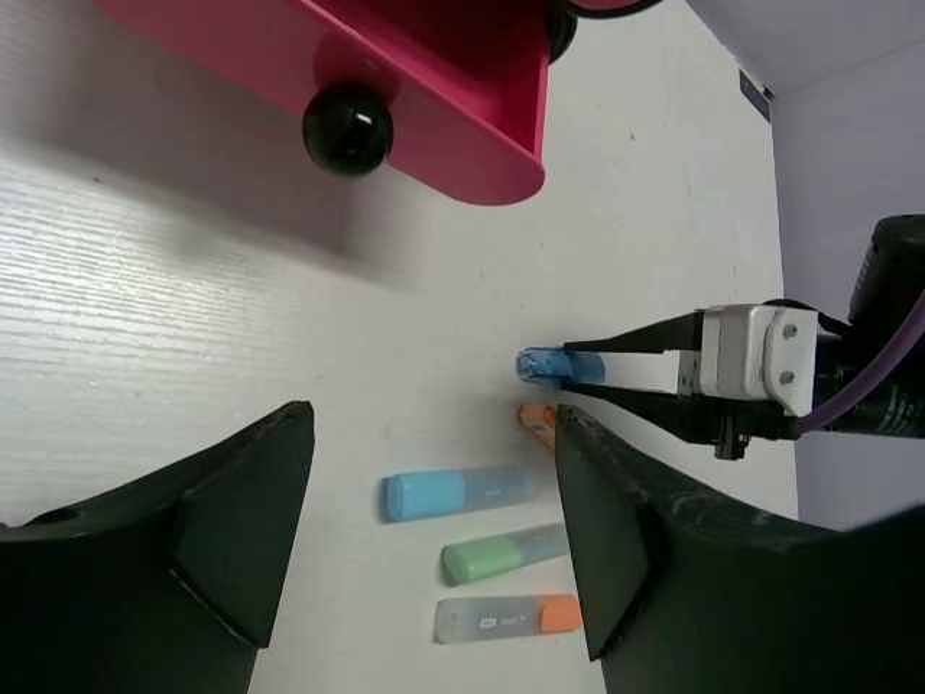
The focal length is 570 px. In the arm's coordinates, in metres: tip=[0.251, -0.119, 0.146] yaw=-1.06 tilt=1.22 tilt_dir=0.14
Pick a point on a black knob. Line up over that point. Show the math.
Black knob: at (349, 130)
Where the gripper would land: (222, 430)
Error right in the picture: about -0.008 m (measured parallel to the ground, though from here the point appears right of the landing spot)
Error up in the picture: about 0.094 m
Picture right, in the arm's axes = (cos(yaw), sin(yaw)) = (cos(-1.06), sin(-1.06)) = (0.489, -0.872)
Picture up, in the arm's axes = (-sin(yaw), cos(yaw)) = (0.872, 0.489)
Move = error right * picture right + error up * picture up = -0.008 * (0.489, -0.872) + 0.094 * (0.872, 0.489) = (0.078, 0.053) m
Target = tip + move = (0.251, -0.119) + (0.078, 0.053) = (0.329, -0.066) m
Length of the move = sqrt(0.078^2 + 0.053^2) = 0.094 m
Lined up before the move (within 0.02 m)? 0.094 >= 0.02, so no
